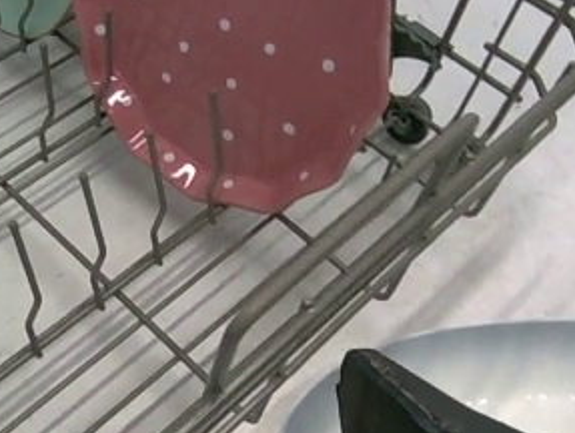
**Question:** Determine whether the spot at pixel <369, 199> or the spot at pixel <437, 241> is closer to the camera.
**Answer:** the spot at pixel <369, 199>

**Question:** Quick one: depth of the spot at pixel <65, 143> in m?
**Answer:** approximately 0.515 m

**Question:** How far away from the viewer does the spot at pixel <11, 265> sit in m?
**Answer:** approximately 0.459 m

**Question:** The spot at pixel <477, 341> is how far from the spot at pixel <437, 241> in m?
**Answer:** approximately 0.078 m

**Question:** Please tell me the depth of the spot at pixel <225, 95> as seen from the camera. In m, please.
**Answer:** approximately 0.449 m

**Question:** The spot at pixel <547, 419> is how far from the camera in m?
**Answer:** approximately 0.466 m

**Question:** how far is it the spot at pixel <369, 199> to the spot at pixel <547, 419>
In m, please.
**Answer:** approximately 0.259 m

